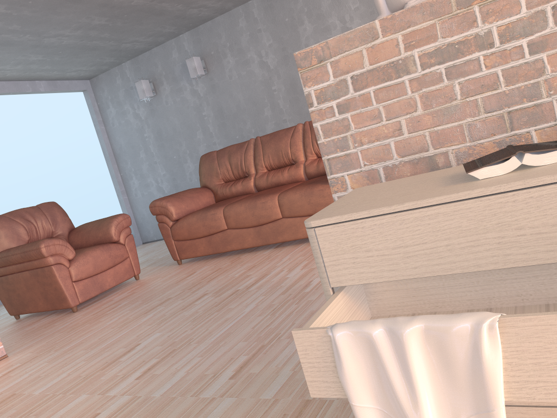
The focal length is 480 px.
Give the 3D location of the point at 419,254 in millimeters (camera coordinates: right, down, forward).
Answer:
(287, 93, 986)

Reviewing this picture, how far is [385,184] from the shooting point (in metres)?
1.32

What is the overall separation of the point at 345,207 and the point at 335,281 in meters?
0.18

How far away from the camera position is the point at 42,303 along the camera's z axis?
3.91m

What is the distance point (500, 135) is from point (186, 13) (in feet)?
15.4

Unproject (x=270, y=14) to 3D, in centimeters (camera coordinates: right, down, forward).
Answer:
(-9, -216, 537)

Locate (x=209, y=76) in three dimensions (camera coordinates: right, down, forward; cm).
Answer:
(-85, -163, 593)

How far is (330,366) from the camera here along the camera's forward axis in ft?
2.95

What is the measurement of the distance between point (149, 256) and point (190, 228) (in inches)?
62.5

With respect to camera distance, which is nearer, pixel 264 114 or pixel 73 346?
pixel 73 346

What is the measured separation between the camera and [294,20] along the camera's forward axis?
17.3 feet

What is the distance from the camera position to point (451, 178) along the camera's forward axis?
1.12m

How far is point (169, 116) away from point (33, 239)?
2.65 m

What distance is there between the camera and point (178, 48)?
19.8ft

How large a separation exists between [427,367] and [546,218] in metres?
0.34

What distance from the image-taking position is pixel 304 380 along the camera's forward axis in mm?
1668

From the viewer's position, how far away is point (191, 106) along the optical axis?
6157mm

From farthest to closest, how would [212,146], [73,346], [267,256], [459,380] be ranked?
[212,146]
[267,256]
[73,346]
[459,380]

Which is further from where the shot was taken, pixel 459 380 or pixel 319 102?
pixel 319 102

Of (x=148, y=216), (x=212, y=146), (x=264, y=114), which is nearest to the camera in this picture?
(x=264, y=114)

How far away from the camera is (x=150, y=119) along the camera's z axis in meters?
6.52

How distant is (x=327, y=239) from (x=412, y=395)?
0.38 m

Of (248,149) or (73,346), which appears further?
(248,149)
